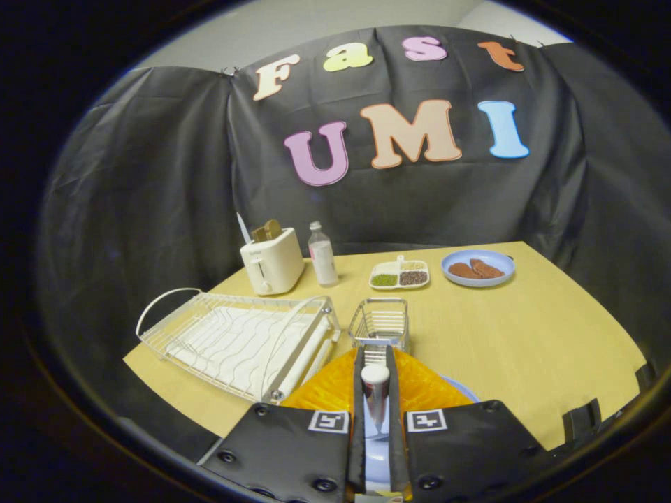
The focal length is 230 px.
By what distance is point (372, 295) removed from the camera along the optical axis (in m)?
0.525

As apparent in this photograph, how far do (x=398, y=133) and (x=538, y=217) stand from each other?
0.640m

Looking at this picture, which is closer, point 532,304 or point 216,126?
point 532,304

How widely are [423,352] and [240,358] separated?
0.333m

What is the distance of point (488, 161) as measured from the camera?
0.619 m

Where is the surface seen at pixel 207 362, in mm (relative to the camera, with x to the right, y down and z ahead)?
(-274, 246, 357)

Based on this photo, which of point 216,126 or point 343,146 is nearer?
point 343,146

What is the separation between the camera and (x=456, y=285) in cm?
46.6

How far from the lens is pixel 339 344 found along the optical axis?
15.09 inches

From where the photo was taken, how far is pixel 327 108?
0.786 metres

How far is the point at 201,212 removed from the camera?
935mm

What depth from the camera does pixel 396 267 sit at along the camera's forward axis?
0.600 meters

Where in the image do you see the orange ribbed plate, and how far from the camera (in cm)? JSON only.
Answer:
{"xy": [425, 388], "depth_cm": 8.1}

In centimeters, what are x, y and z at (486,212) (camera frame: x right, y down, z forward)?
(53.1, -17.2, 67.5)

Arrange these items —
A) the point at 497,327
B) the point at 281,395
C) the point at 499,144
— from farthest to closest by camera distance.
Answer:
1. the point at 499,144
2. the point at 497,327
3. the point at 281,395

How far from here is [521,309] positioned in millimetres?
312

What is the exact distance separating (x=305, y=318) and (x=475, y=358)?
347 mm

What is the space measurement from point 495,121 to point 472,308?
0.773 metres
